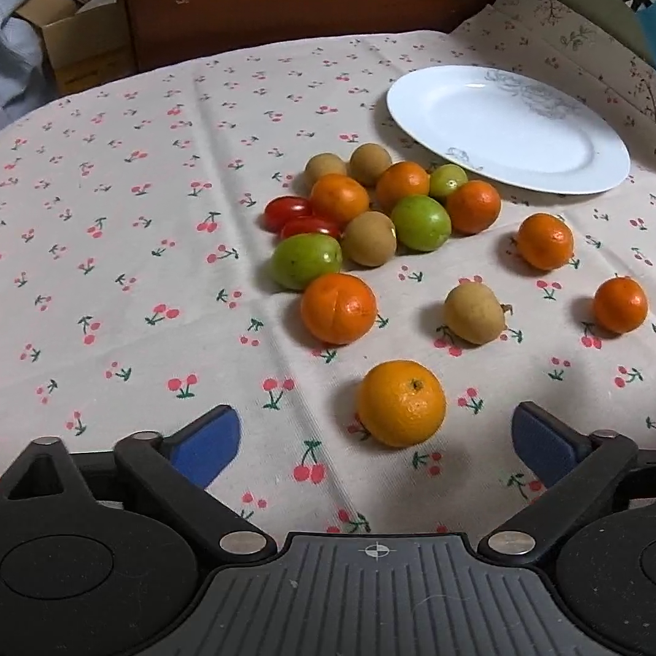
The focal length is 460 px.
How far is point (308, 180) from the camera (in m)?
0.27
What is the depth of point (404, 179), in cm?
25.6
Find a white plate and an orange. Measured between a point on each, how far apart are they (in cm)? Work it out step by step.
White plate: at (508, 128), depth ~ 34.8 cm
Orange: at (399, 399), depth ~ 16.5 cm
Gap across the image ~ 20.2 cm
Depth gap = 34.8 - 16.5 = 18.3 cm
Distance = sqrt(gap across the image**2 + depth gap**2) = sqrt(20.2**2 + 18.3**2) = 27.3 cm
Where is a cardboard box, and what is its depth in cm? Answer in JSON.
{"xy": [86, 42], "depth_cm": 45.8}
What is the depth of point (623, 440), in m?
0.09
